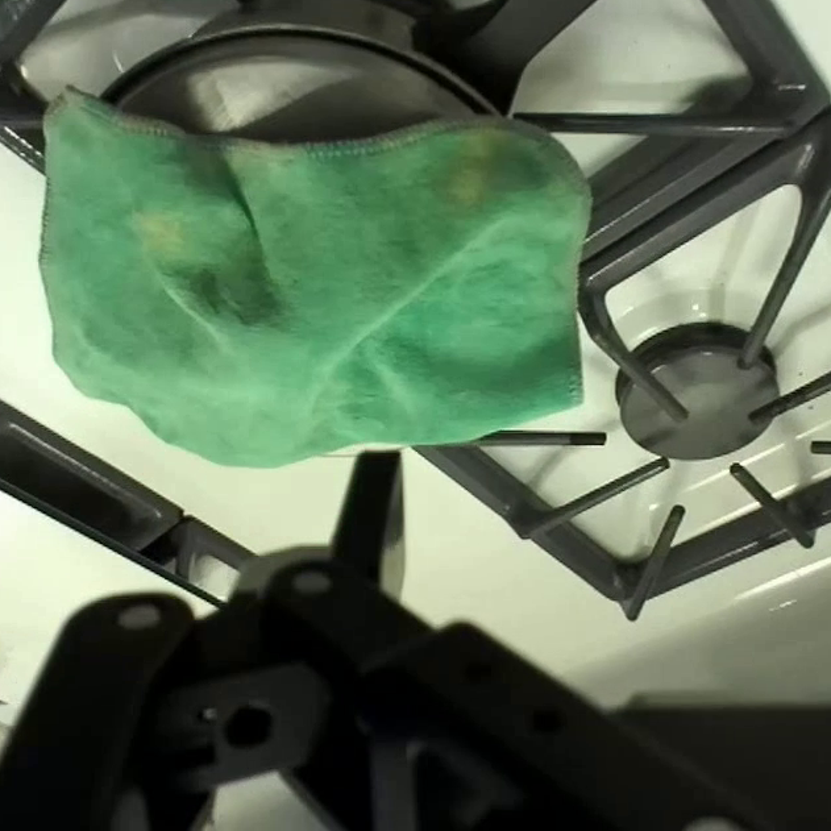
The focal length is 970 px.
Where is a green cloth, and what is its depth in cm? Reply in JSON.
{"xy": [314, 289], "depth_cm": 28.0}
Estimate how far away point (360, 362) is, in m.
0.319
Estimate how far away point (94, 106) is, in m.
0.266
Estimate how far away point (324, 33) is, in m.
0.283
